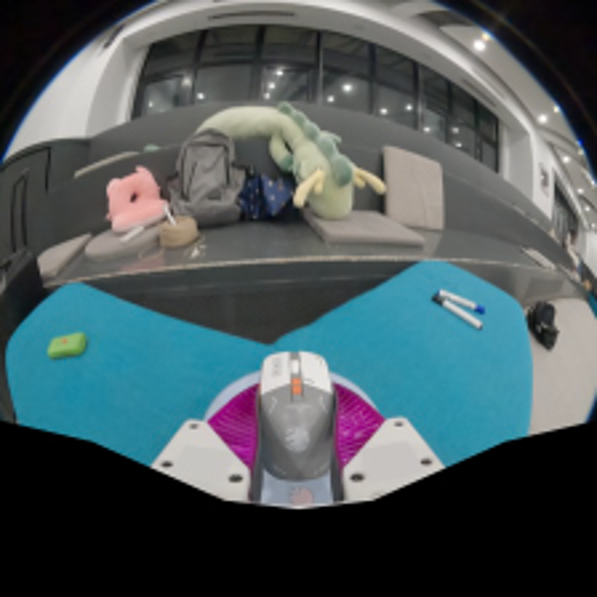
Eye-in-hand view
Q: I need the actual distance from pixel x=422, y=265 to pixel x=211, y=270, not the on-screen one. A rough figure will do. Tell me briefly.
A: I'd say 65 cm.
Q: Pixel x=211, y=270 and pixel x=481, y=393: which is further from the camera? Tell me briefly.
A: Pixel x=211, y=270 is more distant.
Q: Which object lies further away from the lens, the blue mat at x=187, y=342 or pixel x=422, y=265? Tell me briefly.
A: Pixel x=422, y=265 is the farther one.
